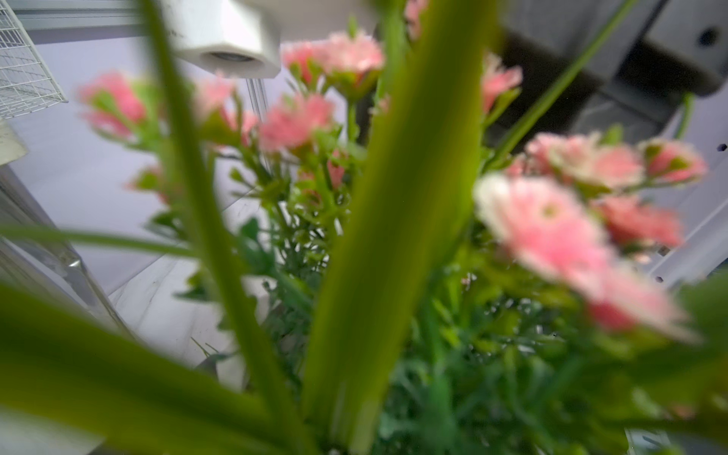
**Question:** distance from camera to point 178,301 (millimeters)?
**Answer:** 455 mm

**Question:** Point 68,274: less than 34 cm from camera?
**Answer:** yes

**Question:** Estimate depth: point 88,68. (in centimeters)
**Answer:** 38.7 cm

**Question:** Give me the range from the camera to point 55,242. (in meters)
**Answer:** 0.145 m

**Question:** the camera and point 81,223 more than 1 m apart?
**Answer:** no

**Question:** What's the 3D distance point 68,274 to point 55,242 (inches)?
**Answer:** 0.8 in

